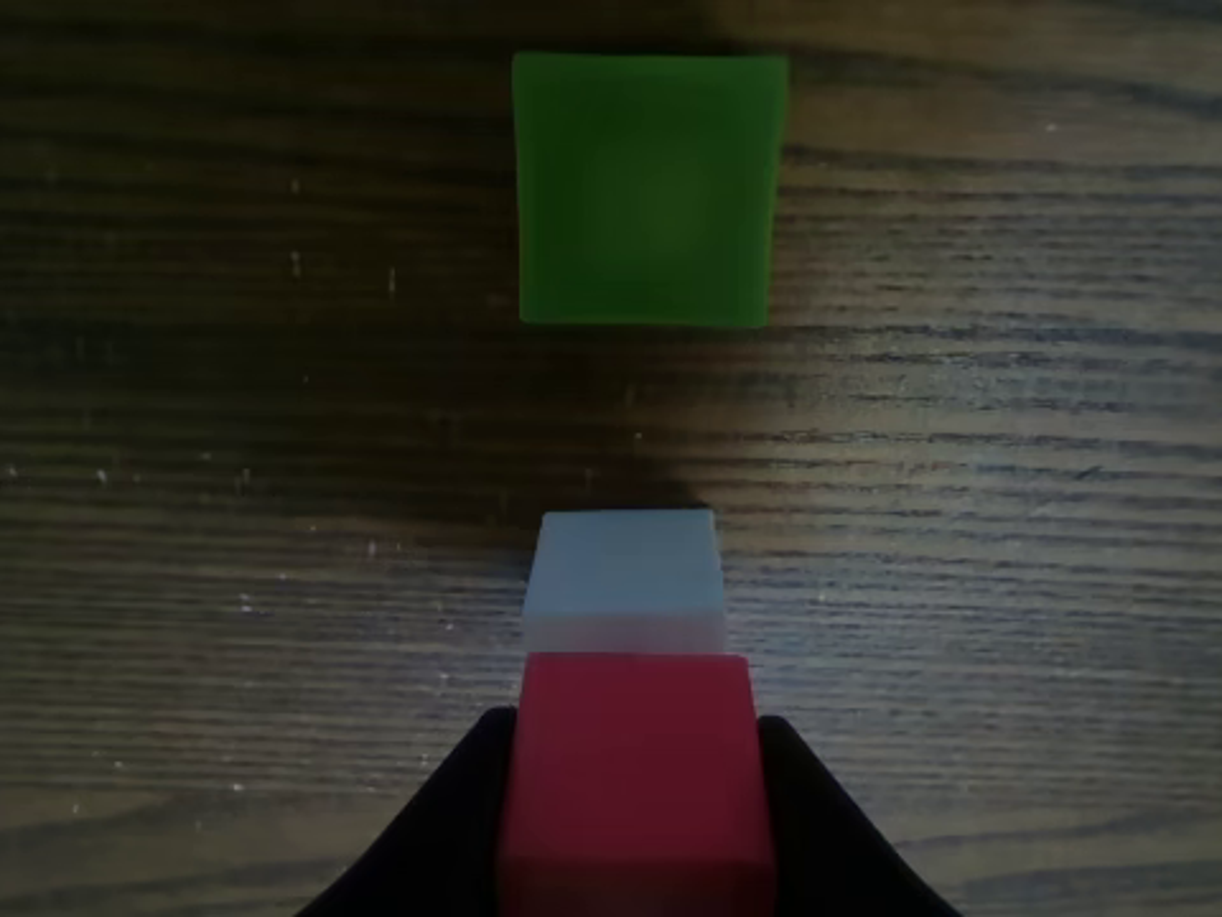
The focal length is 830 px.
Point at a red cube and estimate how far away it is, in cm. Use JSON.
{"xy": [622, 813], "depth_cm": 7.6}
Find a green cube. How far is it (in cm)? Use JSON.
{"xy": [653, 187], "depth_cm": 8.1}
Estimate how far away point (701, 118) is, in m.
0.079
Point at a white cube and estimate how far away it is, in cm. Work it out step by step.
Location: (622, 584)
Endpoints: (528, 580), (721, 580)
Size in the image = 721 - 528 = 193 px
Actual size ≈ 2.5 cm
Depth = focal length * actual size / size in the image = 830 * 2.5 / 193 = 10.8 cm
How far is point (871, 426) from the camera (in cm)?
11.9
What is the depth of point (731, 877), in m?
0.072
